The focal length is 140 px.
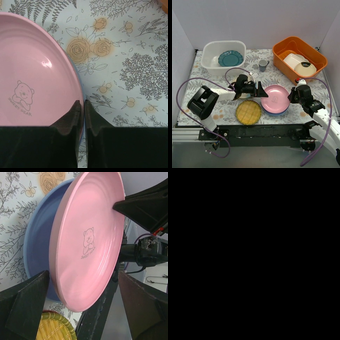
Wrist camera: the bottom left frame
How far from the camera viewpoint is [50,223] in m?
0.210

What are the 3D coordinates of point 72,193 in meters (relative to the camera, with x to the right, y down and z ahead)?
(-0.009, -0.053, 0.117)

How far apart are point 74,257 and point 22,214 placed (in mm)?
90

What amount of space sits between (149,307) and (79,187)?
140 mm

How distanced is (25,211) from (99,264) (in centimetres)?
15.1

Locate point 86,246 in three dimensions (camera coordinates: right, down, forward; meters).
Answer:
(0.003, -0.014, 0.206)

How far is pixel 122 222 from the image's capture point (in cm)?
26.9

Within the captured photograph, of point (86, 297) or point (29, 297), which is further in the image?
point (86, 297)

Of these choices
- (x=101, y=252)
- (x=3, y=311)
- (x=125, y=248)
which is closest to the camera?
(x=3, y=311)

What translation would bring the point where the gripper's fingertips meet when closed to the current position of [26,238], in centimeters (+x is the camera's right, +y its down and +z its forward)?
(-6.5, -3.9, 0.9)

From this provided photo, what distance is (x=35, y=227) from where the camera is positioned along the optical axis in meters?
0.182

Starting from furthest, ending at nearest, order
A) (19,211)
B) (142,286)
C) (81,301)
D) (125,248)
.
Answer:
(125,248) > (81,301) > (19,211) > (142,286)

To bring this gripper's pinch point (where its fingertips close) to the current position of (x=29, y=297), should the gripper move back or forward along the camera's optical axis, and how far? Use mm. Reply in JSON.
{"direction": "back", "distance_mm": 53}

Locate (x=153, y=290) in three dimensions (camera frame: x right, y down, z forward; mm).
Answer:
(46, 23, 90)

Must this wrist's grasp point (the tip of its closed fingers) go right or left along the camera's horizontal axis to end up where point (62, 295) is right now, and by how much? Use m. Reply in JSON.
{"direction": "left", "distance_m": 0.021}

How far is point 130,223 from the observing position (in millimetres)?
625

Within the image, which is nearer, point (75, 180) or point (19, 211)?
point (75, 180)

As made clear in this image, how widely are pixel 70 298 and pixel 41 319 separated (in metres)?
0.053

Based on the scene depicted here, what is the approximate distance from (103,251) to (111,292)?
227 mm

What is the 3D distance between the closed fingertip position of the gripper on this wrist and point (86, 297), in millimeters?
80

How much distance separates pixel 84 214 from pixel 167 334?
0.508ft

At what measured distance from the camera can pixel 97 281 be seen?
0.245 m

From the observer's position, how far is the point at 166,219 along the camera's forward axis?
0.221 meters

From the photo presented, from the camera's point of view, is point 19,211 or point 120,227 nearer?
point 19,211

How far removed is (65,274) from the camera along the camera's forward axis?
176 mm

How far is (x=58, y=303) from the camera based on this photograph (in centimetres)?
24.1

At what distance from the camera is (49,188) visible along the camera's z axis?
0.729 ft
